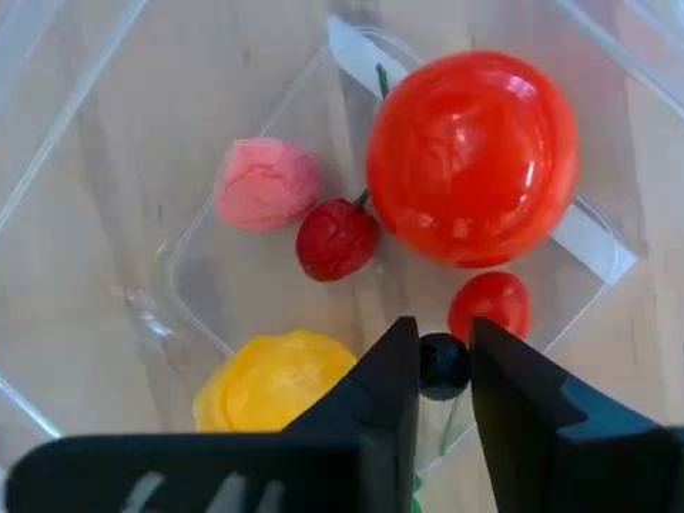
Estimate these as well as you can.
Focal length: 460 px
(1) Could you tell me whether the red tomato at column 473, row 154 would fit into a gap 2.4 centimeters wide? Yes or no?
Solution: no
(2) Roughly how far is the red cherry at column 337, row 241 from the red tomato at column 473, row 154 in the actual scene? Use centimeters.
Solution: The vector from the red cherry at column 337, row 241 to the red tomato at column 473, row 154 has a length of 4.8 centimeters.
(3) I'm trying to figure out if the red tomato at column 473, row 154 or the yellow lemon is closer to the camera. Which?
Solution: In this photo, of the red tomato at column 473, row 154 and the yellow lemon, the one closer to the camera is the red tomato.
